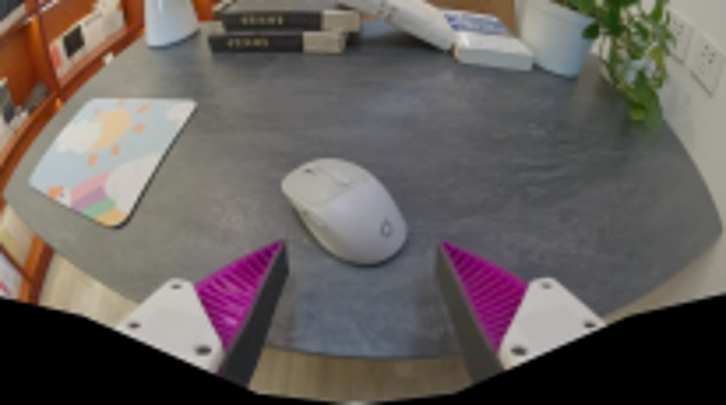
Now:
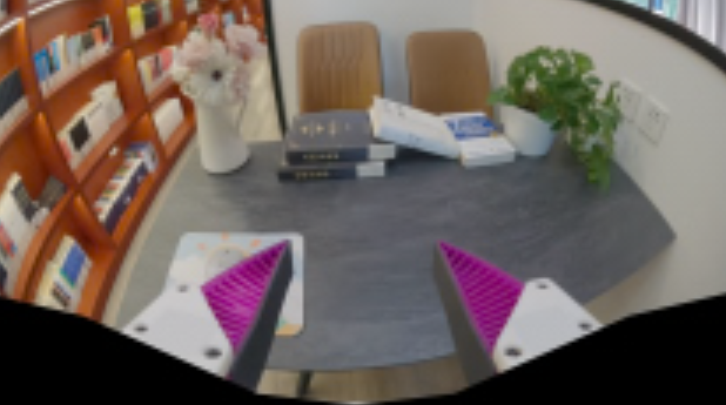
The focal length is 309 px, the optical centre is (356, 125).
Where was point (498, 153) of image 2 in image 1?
[508, 53]
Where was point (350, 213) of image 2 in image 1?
[272, 85]
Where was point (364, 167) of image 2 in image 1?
[314, 38]
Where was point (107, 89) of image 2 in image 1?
[110, 1]
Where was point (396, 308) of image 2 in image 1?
[267, 226]
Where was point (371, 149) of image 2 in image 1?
[326, 15]
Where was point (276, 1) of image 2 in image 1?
out of view
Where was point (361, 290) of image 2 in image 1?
[228, 183]
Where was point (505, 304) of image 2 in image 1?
on the gripper
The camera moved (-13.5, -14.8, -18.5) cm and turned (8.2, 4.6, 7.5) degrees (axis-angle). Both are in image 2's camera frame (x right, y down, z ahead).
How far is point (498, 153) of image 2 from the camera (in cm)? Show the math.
Same point in image 1: (508, 53)
Lens distortion: too large to triangulate
Depth by eye ≈ 67.5 cm
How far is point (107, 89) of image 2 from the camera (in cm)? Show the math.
Same point in image 1: (110, 1)
Lens distortion: too large to triangulate
Depth by eye ≈ 140.7 cm
